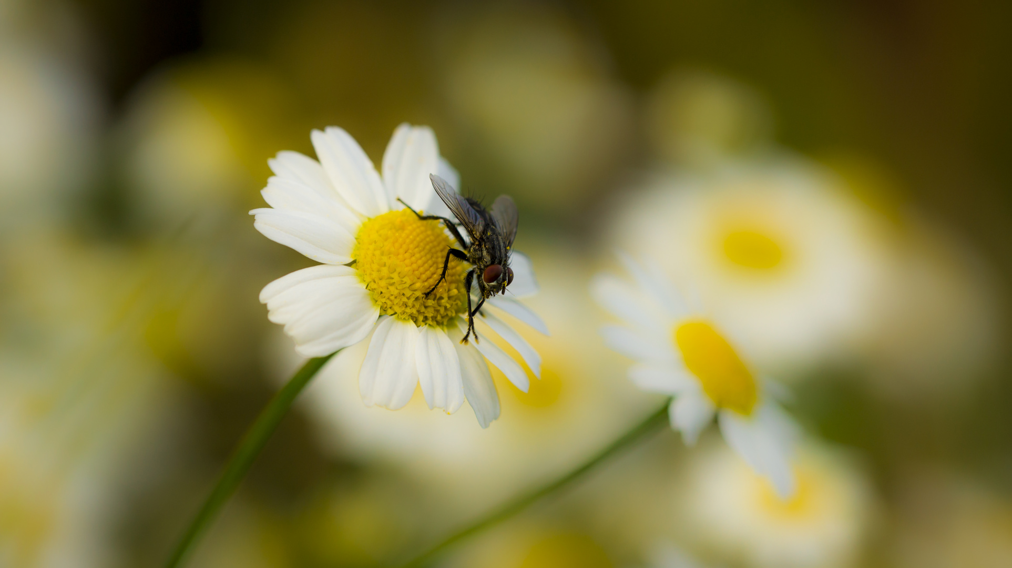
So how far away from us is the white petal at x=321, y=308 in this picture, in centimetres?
4.5

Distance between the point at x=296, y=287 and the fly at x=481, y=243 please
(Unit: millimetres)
15

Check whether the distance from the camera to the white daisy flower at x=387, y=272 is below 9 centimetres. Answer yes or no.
yes

